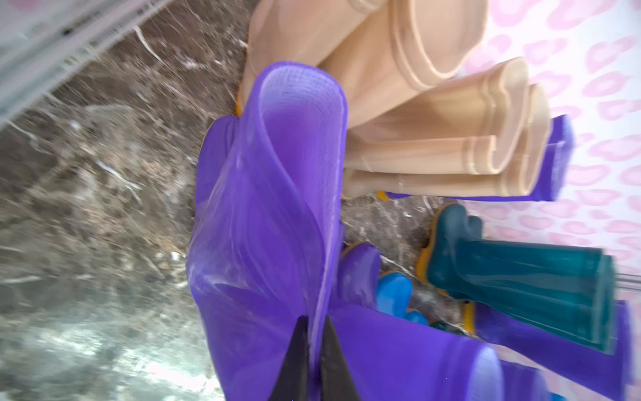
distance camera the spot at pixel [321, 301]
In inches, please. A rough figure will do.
I'd estimate 3 in.
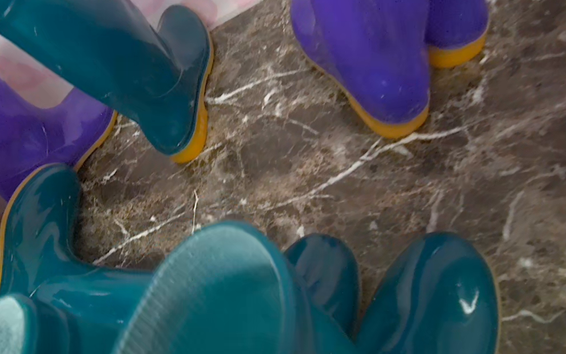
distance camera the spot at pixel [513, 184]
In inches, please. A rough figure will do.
I'd estimate 14 in.
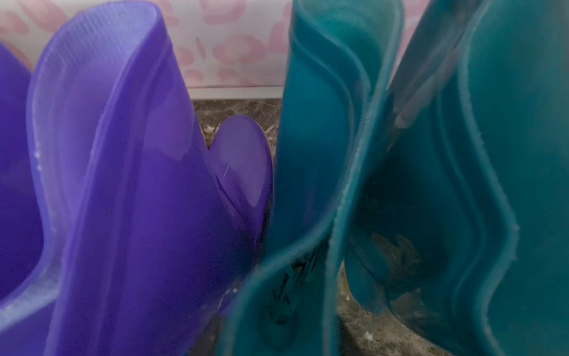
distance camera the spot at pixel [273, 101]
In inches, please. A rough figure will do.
I'd estimate 17 in.
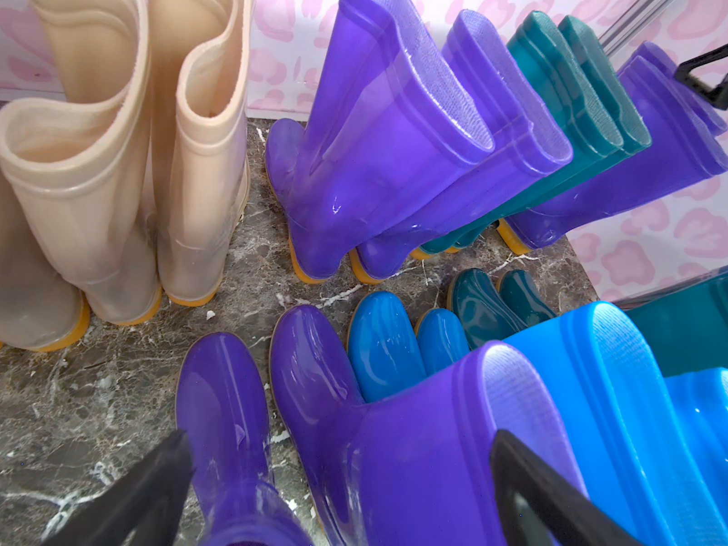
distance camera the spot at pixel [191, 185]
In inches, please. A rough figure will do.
I'd estimate 6 in.
